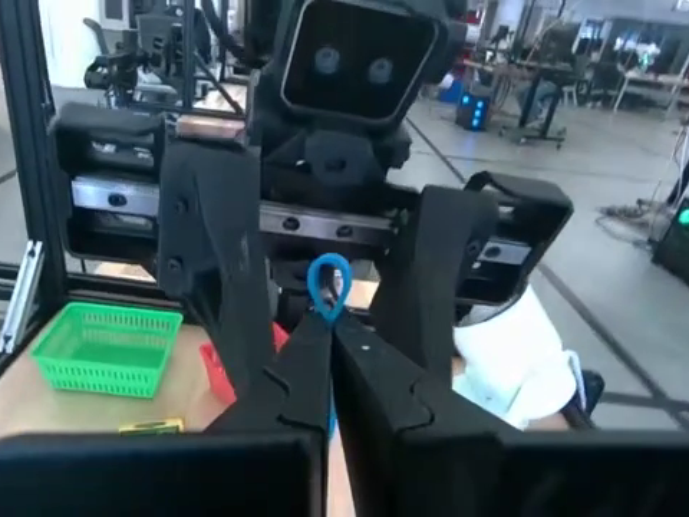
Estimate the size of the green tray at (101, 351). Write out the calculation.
True size: about 15.5 cm
Opposite edges: (37, 342), (168, 356)
Apparent size = sqrt((168 - 37)^2 + (356 - 342)^2) = 132 px
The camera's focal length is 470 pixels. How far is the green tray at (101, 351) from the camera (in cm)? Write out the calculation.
Depth = focal length * true size / apparent size = 470 * 15.5 / 132 = 55.2 cm
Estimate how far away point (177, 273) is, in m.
0.159
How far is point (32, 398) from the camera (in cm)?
53.9
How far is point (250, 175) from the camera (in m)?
0.141
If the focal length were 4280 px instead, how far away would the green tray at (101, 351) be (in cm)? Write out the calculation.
Depth = focal length * true size / apparent size = 4280 * 15.5 / 132 = 502.6 cm
